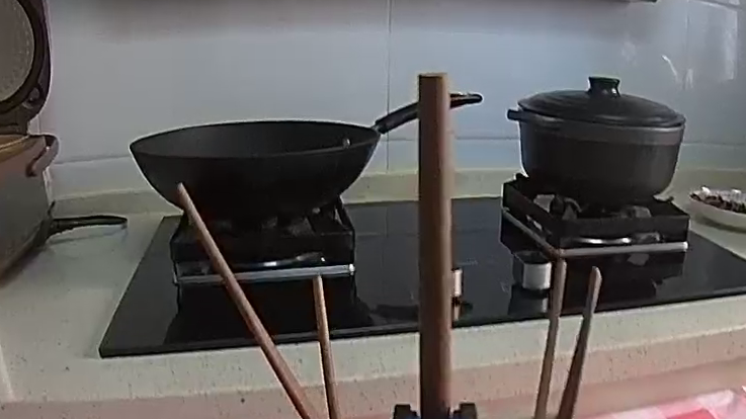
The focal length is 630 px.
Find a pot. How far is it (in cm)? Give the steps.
Pixel: (598, 147)
Edge pixels: (587, 90), (623, 205)
Size in the image = sqrt((623 - 587)^2 + (205 - 90)^2) = 121 px
True size: about 15.6 cm
Depth = focal length * true size / size in the image = 630 * 15.6 / 121 = 81.2 cm
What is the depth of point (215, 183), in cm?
62.0
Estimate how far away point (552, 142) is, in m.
0.78
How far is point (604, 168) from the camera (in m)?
0.76
